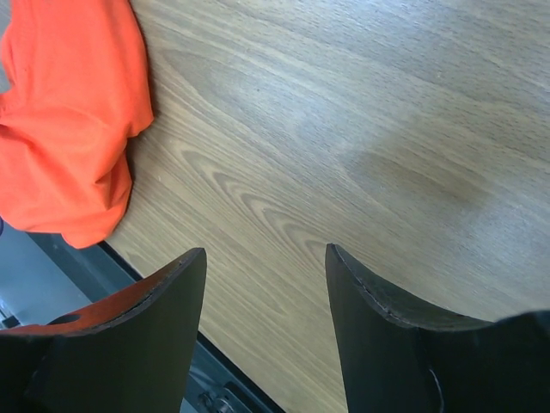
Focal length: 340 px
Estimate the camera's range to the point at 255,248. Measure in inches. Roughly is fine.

11 in.

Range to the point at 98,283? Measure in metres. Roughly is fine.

0.46 m.

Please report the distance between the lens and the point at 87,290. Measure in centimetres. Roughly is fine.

49 cm.

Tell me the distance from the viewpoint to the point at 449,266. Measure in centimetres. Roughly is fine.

19 cm.

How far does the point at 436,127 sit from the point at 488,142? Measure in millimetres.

24 mm.

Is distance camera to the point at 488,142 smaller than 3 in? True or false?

False.

